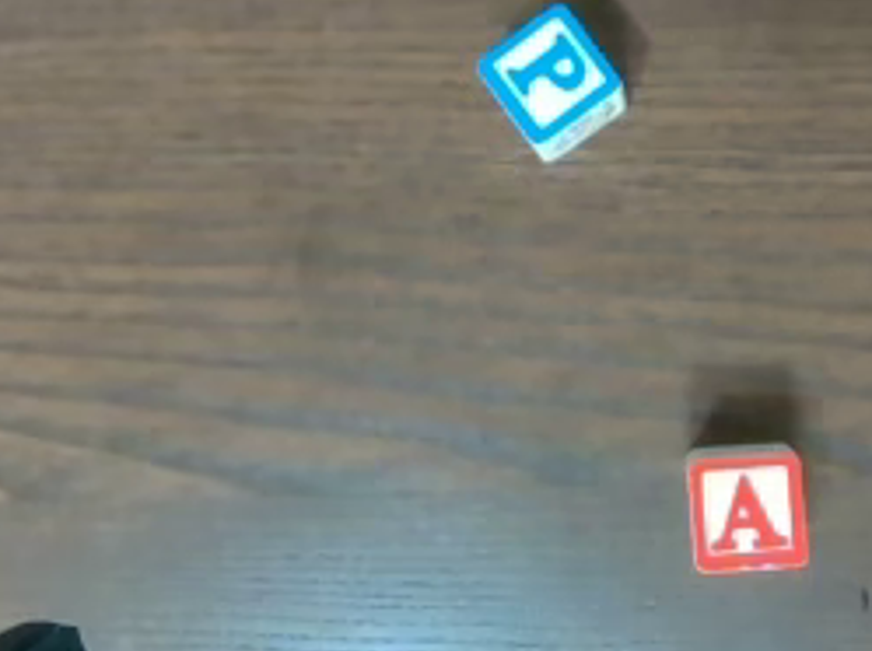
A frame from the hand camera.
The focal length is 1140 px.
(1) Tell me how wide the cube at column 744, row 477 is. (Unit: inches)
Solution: 1.2 inches
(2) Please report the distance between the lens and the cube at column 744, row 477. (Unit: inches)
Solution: 11.8 inches
